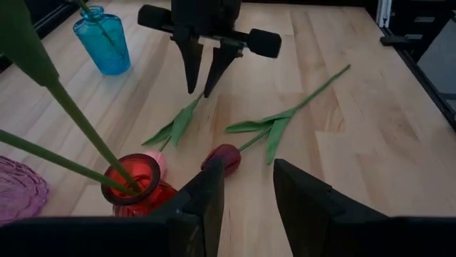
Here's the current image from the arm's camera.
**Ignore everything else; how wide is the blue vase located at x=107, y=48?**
around 6.7 cm

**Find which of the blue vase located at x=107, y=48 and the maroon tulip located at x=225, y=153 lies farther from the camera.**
the blue vase

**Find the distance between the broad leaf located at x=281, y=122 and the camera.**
around 32.5 cm

